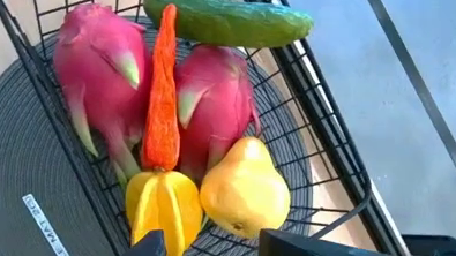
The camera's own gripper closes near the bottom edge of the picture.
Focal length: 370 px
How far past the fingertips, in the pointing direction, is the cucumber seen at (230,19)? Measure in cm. Close to 26.9 centimetres.
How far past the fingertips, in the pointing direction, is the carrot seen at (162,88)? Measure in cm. Close to 23.0 centimetres.
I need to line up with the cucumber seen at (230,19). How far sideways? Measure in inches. Looks like 1.3 inches to the right.
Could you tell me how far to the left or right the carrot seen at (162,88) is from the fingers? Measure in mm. About 26 millimetres to the left, I think.
